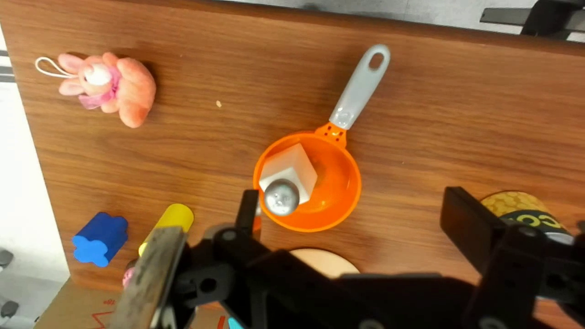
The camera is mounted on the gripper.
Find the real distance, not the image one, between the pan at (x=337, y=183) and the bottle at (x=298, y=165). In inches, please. Roughly 2.5 in.
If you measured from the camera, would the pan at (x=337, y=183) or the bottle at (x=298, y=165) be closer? The bottle, by the look of it.
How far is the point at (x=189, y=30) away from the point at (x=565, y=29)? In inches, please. roughly 12.0 in
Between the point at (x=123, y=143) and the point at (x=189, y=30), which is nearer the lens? The point at (x=189, y=30) sits closer.
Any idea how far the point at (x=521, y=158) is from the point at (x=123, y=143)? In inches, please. About 13.9 in apart.
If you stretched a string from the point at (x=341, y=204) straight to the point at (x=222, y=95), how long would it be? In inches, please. 5.6 in or so.
